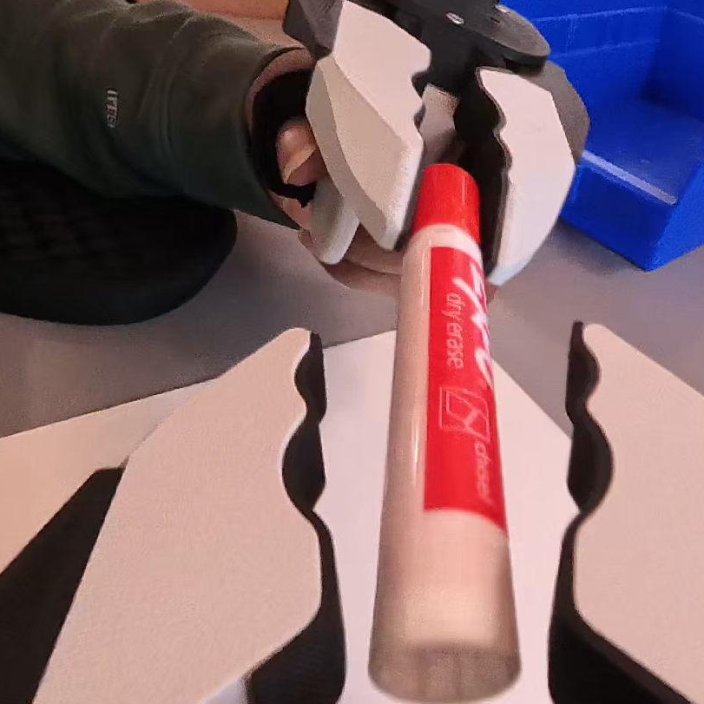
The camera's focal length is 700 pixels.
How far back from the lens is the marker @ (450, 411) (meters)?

0.101

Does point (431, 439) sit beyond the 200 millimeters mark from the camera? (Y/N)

N

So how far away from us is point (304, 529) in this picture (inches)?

3.3

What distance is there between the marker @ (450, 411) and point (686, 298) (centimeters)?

33.3

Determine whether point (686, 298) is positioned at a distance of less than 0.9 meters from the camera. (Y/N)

Y

